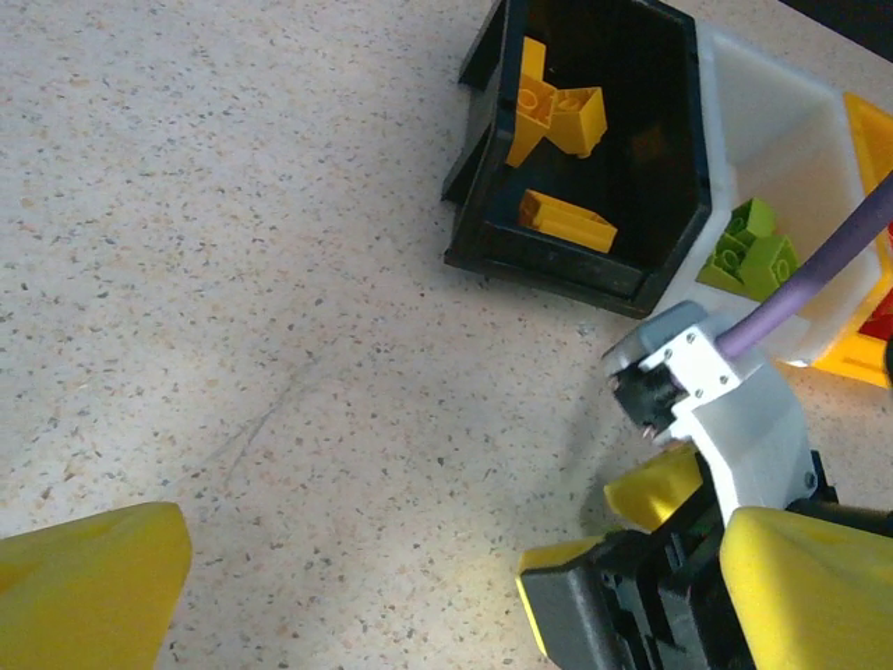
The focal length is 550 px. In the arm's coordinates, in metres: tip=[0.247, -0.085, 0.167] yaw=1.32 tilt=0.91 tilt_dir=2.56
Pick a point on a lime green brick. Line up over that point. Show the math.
Lime green brick: pixel (770, 261)
Where the gripper would land: (313, 541)
Error right in the image ≈ 0.244 m
Error up in the image ≈ 0.157 m
Image right, in the arm's axes = (cos(yaw), sin(yaw)) = (cos(1.32), sin(1.32)) = (0.248, 0.969)
Image up, in the arm's axes = (-sin(yaw), cos(yaw)) = (-0.969, 0.248)
Move = error right × image right + error up × image up = 0.244 × (0.248, 0.969) + 0.157 × (-0.969, 0.248) = (-0.092, 0.275) m
Target = tip + move = (0.247, -0.085) + (-0.092, 0.275) = (0.155, 0.190) m
Distance to move = √((-0.092)² + 0.275²) = 0.290 m
Already lined up (within 0.02 m)? 0.290 ≥ 0.02, so no
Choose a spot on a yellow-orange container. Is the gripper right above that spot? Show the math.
Yellow-orange container: pixel (854, 356)
Where the gripper would land: (313, 541)
Error right in the image ≈ 0.313 m
Error up in the image ≈ 0.110 m
Image right, in the arm's axes = (cos(yaw), sin(yaw)) = (cos(1.32), sin(1.32)) = (0.248, 0.969)
Image up, in the arm's axes = (-sin(yaw), cos(yaw)) = (-0.969, 0.248)
Move = error right × image right + error up × image up = 0.313 × (0.248, 0.969) + 0.110 × (-0.969, 0.248) = (-0.029, 0.331) m
Target = tip + move = (0.247, -0.085) + (-0.029, 0.331) = (0.218, 0.246) m
Distance to move = √((-0.029)² + 0.331²) = 0.332 m
Lined up (within 0.02 m)? 0.332 ≥ 0.02, so no
